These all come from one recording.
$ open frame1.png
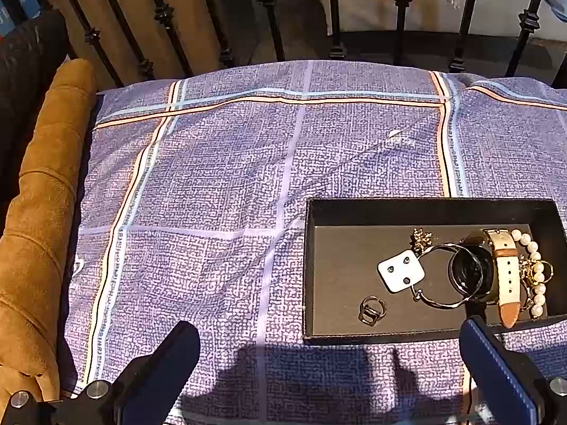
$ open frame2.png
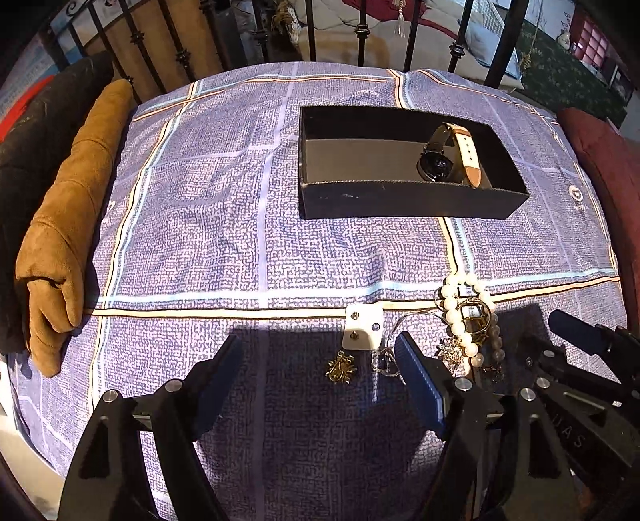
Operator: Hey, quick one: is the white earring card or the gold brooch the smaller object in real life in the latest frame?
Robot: the gold brooch
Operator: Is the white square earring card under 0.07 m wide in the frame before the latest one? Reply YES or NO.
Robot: YES
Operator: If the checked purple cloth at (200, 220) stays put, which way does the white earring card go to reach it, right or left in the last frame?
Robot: left
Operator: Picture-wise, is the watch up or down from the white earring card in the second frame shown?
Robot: up
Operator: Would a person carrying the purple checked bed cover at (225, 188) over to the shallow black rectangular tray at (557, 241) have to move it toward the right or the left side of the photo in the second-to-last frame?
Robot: right
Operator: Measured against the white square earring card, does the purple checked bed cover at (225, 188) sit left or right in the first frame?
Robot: left
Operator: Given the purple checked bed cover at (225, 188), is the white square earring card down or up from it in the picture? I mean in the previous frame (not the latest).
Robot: down
